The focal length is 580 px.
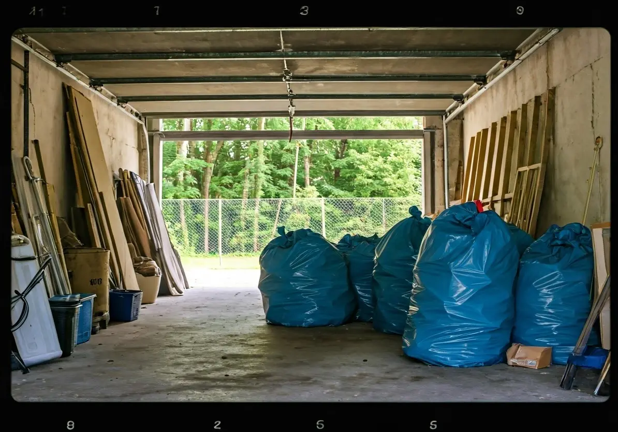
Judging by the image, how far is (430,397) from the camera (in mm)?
2713

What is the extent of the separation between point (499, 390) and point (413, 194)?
15172 mm

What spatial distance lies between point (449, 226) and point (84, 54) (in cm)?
386

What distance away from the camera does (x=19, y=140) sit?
4799 mm

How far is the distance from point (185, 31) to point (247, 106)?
10.3ft

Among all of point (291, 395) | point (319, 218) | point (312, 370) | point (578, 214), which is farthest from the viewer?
point (319, 218)

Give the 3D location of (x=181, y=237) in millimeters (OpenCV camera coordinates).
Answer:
(-2781, 468, 12648)

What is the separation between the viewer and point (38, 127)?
5.18 meters

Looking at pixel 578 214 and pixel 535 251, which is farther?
pixel 578 214

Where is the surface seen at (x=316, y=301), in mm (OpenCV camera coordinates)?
(61, 695, 4730)

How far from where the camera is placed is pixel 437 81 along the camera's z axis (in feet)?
21.8

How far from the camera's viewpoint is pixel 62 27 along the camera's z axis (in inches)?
58.4

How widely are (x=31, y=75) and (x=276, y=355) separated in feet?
10.9

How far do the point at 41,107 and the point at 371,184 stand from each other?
13.6 meters

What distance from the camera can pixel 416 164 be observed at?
18.0 meters

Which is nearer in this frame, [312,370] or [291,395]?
[291,395]

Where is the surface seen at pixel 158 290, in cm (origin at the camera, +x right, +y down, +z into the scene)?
(-185, 92, 712)

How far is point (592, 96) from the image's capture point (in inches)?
157

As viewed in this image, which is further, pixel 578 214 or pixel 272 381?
pixel 578 214

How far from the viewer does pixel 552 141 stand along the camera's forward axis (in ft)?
15.5

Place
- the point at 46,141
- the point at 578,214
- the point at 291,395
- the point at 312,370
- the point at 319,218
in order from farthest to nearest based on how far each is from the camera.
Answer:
1. the point at 319,218
2. the point at 46,141
3. the point at 578,214
4. the point at 312,370
5. the point at 291,395

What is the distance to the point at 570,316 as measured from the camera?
3318mm

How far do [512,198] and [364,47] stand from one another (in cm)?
194
